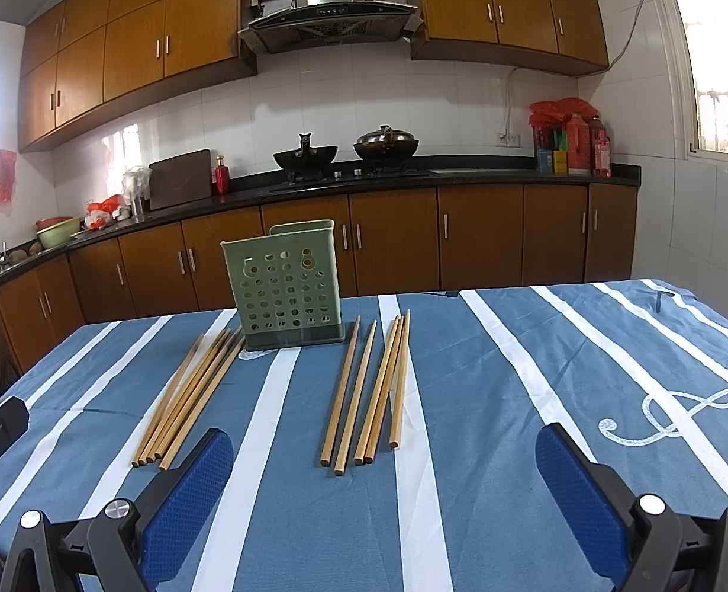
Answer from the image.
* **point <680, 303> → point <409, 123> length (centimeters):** 180.4
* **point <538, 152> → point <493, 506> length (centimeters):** 215.4
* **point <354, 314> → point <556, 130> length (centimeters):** 199.7
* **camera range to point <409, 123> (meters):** 1.939
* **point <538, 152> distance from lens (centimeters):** 186.7
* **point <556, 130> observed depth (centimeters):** 180.5
